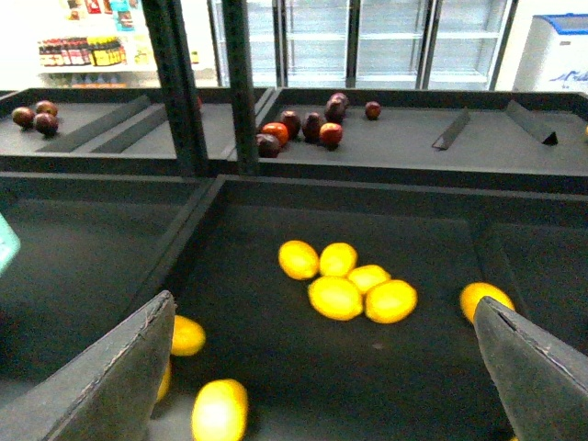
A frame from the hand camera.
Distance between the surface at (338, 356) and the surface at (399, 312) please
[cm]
Around 11.7cm

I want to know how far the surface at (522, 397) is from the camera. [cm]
Around 8.2cm

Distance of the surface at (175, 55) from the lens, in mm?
Around 764mm

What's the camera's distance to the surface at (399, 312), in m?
Around 0.575m

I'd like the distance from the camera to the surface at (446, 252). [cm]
Around 75.9cm

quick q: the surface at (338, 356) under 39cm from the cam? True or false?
False

